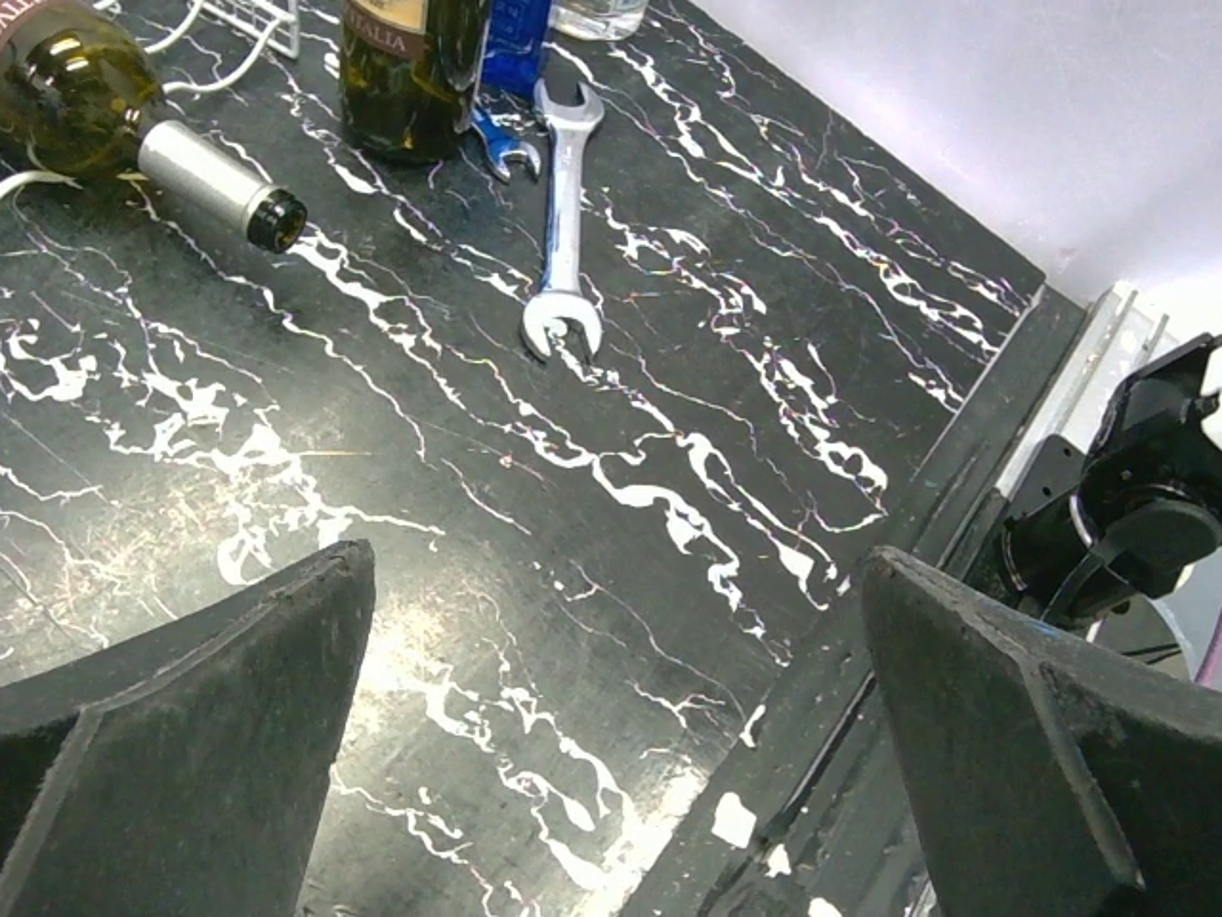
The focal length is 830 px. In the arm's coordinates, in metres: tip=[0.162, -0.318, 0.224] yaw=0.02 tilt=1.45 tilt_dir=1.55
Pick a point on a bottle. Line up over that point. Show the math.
Bottle: at (33, 65)
Spot straight below the gripper: (458, 788)
Gap right in the image ≈ -0.216 m
Gap up in the image ≈ 0.259 m
Image right, in the arm's axes = (cos(yaw), sin(yaw)) = (cos(0.02), sin(0.02)) = (1.000, 0.020)
Image up, in the arm's axes = (-sin(yaw), cos(yaw)) = (-0.020, 1.000)
Move = gap right × image right + gap up × image up = -0.216 × (1.000, 0.020) + 0.259 × (-0.020, 1.000) = (-0.221, 0.255) m
Goal = tip + move = (0.162, -0.318) + (-0.221, 0.255) = (-0.059, -0.063) m
Length of the move = √((-0.221)² + 0.255²) = 0.337 m
Lined up before moving (within 0.02 m)? 0.337 ≥ 0.02, so no
